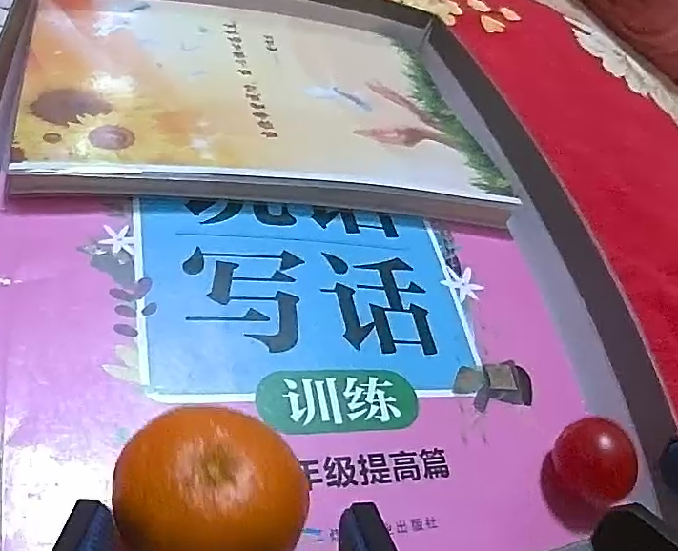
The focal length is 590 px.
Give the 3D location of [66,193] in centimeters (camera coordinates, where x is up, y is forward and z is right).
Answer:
(2.9, 17.6, -8.7)

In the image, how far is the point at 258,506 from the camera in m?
0.108

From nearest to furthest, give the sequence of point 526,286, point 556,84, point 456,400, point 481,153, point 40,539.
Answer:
point 40,539 → point 456,400 → point 526,286 → point 481,153 → point 556,84

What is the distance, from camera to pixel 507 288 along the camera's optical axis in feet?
0.773

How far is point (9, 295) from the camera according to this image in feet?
0.490

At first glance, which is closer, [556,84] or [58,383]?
[58,383]

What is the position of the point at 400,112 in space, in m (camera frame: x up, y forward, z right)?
(0.078, 0.274, 0.031)

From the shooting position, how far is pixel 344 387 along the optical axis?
17.3 cm

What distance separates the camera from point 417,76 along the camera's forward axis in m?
0.306

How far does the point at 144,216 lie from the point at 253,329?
0.053 m

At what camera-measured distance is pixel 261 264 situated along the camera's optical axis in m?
0.190

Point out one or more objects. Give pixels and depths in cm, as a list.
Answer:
- tomato [594,460]: 16.7 cm
- pink book [71,379]: 14.2 cm
- orange [210,498]: 10.5 cm

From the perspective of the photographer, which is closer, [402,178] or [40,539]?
[40,539]

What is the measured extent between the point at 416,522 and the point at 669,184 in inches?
12.66

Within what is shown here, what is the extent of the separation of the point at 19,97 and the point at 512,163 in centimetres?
21.7

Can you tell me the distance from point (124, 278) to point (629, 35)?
67.6cm

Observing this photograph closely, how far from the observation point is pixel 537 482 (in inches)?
7.11

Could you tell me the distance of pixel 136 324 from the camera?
6.29 inches
